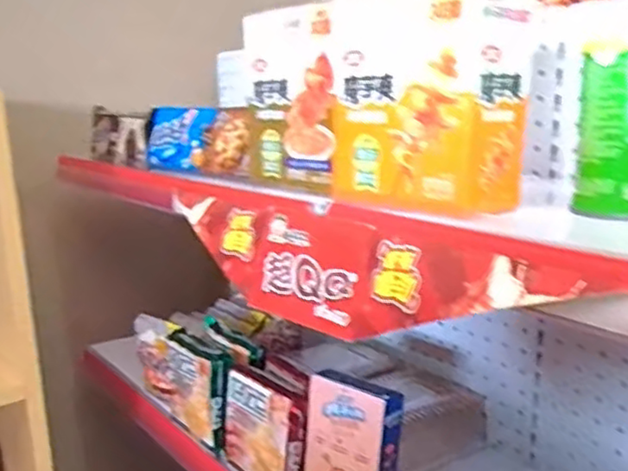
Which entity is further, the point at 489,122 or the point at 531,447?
the point at 531,447

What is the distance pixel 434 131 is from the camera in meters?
0.453

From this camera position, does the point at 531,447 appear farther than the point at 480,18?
Yes

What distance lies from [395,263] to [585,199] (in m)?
0.134

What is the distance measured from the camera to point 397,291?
447 millimetres

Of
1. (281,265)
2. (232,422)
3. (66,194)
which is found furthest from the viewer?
(66,194)

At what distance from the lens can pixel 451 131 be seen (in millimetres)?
443

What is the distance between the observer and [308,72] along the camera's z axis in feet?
1.790

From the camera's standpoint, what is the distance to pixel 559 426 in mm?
749

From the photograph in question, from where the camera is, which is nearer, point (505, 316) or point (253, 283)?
point (253, 283)

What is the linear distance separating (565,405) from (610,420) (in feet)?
0.179

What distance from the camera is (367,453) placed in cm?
58.9

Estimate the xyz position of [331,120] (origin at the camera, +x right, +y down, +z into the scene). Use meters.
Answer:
(0.013, -0.087, 0.528)

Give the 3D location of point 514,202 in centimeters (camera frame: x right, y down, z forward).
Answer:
(13.9, -2.2, 48.1)

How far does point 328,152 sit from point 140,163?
13.27 inches

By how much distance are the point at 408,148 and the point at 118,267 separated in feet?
2.437

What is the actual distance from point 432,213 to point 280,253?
13.8 cm

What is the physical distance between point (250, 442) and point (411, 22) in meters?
0.443

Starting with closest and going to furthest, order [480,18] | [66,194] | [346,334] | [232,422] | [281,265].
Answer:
[480,18]
[346,334]
[281,265]
[232,422]
[66,194]

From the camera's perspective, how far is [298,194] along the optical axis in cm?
55.8

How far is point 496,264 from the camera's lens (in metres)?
0.389

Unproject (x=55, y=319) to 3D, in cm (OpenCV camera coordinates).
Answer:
(-42.9, 14.0, 110.8)

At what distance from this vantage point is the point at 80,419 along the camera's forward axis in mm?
1205
